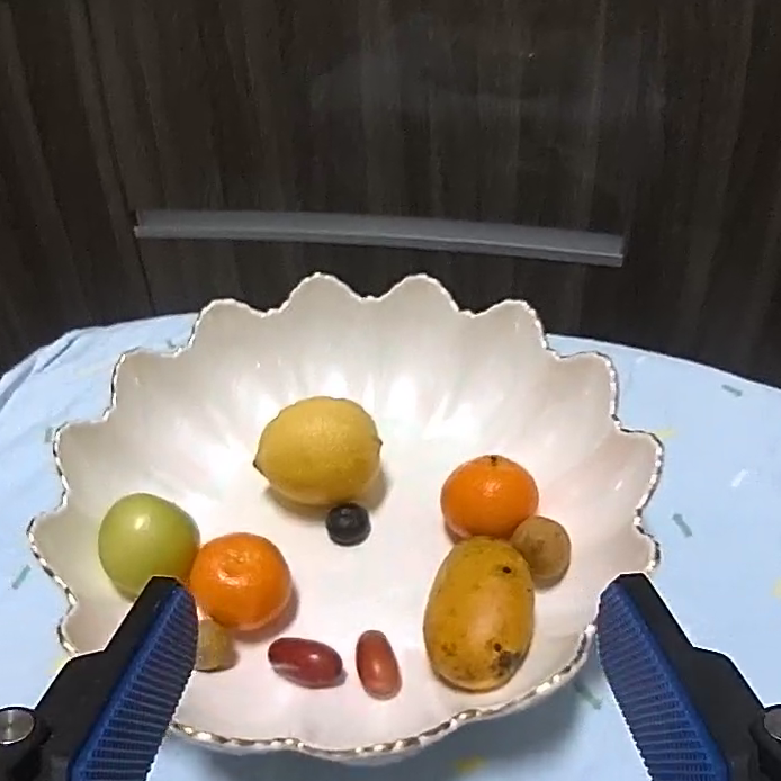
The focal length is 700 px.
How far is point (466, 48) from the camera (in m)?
0.60
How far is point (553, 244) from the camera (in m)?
0.71
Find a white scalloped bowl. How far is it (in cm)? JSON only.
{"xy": [451, 384], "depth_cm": 39.3}
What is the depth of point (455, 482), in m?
0.33
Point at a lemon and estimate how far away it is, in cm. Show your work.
Pixel: (320, 445)
Endpoints: (258, 446), (380, 455)
Size in the image = √((380 - 258)² + (455 - 446)²) = 122 px
Actual size ≈ 6.0 cm
Depth = focal length · actual size / size in the image = 700 · 6.0 / 122 = 34.4 cm
